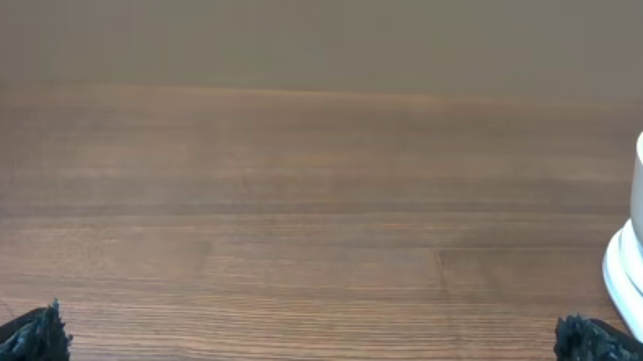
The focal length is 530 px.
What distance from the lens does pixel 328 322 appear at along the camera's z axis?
323mm

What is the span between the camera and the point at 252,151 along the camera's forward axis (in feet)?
1.619

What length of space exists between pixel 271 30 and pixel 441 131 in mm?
214

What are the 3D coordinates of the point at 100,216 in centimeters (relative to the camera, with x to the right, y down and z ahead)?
(-16.7, 2.7, 40.3)

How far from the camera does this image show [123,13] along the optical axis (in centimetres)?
56.6

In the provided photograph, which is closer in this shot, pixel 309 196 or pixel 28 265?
pixel 28 265

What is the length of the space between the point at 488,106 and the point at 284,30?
243 millimetres

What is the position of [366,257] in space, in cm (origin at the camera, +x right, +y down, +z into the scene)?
(3.2, 5.3, 37.4)

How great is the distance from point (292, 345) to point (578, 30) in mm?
479

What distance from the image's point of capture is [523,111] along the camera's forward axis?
58.5 cm

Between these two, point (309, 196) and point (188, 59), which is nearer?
point (309, 196)

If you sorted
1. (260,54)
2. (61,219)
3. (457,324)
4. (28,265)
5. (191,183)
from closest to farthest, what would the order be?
(457,324), (28,265), (61,219), (191,183), (260,54)

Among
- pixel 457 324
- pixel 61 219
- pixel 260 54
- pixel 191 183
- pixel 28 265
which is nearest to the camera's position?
pixel 457 324

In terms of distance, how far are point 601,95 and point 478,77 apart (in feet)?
0.497

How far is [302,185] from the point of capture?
1.470 ft

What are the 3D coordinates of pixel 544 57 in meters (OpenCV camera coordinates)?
(0.254, -0.139, 0.592)

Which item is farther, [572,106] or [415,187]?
[572,106]

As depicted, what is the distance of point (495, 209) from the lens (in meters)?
0.427

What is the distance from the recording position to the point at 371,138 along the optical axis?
522 millimetres

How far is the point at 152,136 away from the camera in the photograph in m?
0.512

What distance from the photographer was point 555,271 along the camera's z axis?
367 mm

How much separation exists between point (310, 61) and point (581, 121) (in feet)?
0.996

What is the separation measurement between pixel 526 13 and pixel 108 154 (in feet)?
1.485
